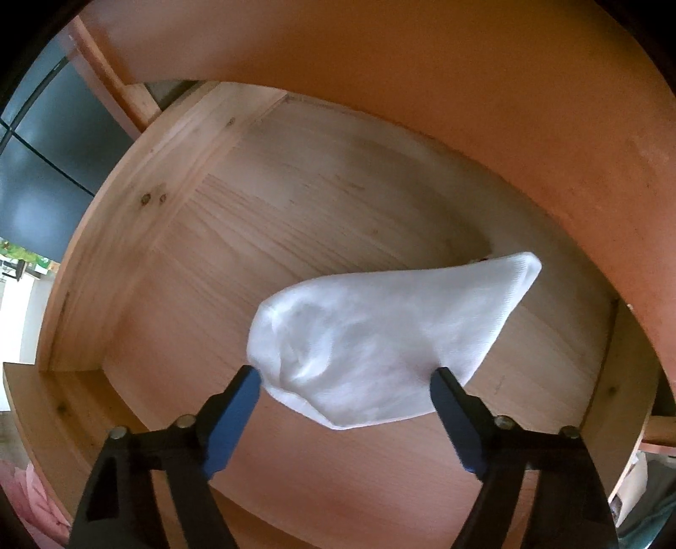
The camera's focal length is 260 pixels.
The distance between the lens and point (304, 168) is 16.3 cm.
The open drawer located at (139, 199) sits 11.3 cm from the camera.
From point (399, 180) to point (289, 165) it is 7.8 cm.
The distance between the lens and point (292, 321) is 13.0 cm.
The distance between the lens and point (289, 165) is 16.3 cm.
Measured in 3D, the distance from point (276, 490) to the open drawer located at (139, 199) is 19.6 cm.
Point (276, 490) appears at a camera distance of 12.3 cm.
